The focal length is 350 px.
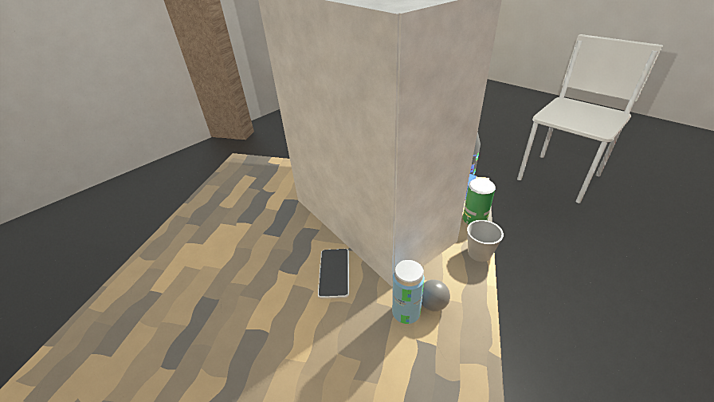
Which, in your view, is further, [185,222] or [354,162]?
[185,222]

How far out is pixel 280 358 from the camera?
697 mm

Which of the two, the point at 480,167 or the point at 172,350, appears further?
the point at 480,167

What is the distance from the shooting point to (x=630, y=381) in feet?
4.493

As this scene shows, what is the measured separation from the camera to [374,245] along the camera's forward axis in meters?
0.797

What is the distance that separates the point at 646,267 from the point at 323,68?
2.004 m

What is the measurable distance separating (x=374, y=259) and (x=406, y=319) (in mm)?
160

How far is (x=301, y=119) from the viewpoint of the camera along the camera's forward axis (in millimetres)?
825

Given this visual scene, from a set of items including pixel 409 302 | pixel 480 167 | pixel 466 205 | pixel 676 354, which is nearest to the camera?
pixel 409 302

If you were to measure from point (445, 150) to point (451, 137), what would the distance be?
0.027 metres

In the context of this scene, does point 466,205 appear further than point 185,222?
No

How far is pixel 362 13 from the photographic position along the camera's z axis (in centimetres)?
51.2

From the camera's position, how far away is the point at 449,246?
0.906 m

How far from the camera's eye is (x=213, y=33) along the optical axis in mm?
2532

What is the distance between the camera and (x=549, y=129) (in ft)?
8.158

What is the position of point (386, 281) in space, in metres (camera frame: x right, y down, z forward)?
(0.071, 0.189, 0.827)

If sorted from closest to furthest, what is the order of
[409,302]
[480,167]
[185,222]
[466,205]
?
[409,302] < [466,205] < [185,222] < [480,167]

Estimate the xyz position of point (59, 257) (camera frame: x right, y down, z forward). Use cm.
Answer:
(-175.0, 33.0, 205.9)

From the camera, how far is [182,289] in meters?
0.842

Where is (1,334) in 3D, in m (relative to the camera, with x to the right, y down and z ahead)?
(-1.700, 0.638, 1.674)

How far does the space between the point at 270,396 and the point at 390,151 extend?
49.5cm

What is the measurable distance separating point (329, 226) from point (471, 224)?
0.374 metres

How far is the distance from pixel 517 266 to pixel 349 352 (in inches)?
56.08
